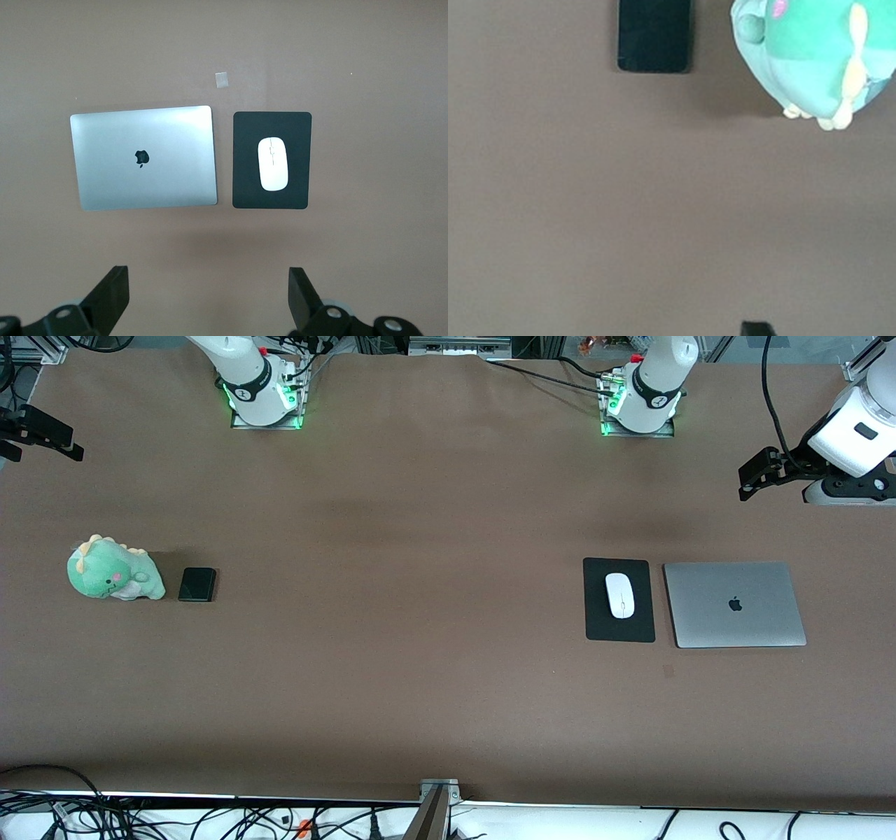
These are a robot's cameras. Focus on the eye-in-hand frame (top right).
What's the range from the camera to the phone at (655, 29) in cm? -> 57.3cm
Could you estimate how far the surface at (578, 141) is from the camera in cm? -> 61.4cm
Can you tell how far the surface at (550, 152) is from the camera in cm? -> 61.6cm
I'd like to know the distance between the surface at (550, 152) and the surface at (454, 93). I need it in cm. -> 11.9cm
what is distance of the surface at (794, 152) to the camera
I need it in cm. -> 63.1cm
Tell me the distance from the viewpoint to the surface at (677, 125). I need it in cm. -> 61.5cm
